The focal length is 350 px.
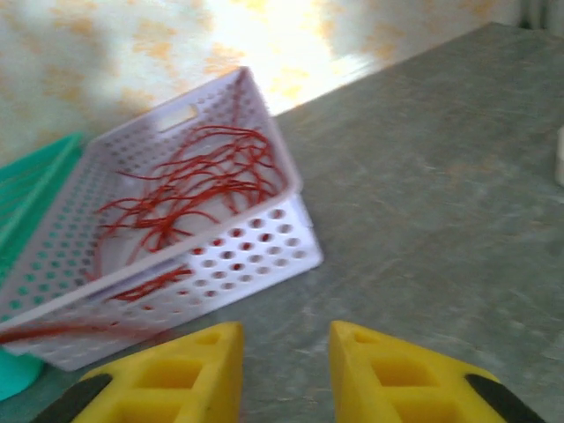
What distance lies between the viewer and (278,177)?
373mm

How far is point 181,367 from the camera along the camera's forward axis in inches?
2.78

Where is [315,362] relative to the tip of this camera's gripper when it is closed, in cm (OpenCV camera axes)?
(1.9, 6.3, 12.5)

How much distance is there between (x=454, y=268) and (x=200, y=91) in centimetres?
39.9

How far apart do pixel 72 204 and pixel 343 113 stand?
34.4 centimetres

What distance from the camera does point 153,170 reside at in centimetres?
51.5

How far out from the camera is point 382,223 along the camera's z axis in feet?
0.928

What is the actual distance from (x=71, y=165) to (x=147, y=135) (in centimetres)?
11.5

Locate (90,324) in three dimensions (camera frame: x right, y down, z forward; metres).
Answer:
(-0.144, 0.086, 0.252)

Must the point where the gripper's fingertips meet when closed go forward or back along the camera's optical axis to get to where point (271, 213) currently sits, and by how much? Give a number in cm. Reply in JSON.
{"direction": "forward", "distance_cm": 13.2}

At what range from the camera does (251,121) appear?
50.8 cm

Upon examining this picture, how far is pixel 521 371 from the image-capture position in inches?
6.86

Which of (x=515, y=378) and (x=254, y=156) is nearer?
(x=515, y=378)

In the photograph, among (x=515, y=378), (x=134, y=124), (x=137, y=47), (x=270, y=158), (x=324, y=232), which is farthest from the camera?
(x=134, y=124)

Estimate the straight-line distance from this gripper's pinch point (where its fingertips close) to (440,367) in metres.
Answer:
0.041

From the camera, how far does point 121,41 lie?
0.445 meters

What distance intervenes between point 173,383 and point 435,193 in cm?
26.4

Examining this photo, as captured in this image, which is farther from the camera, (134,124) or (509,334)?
(134,124)

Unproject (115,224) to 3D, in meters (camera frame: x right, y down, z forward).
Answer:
(-0.211, 0.019, 0.427)

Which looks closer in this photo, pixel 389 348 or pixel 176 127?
pixel 389 348

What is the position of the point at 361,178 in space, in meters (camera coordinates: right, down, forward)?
(0.074, -0.029, 0.336)

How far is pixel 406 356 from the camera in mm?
71

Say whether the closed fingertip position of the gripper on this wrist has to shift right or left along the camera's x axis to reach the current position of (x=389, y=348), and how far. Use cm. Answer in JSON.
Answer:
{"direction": "right", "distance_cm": 2.2}

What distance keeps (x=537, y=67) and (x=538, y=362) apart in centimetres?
32.6

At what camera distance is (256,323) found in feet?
0.841

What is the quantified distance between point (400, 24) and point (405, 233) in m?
0.352

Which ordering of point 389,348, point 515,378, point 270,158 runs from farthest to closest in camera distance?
point 270,158, point 515,378, point 389,348
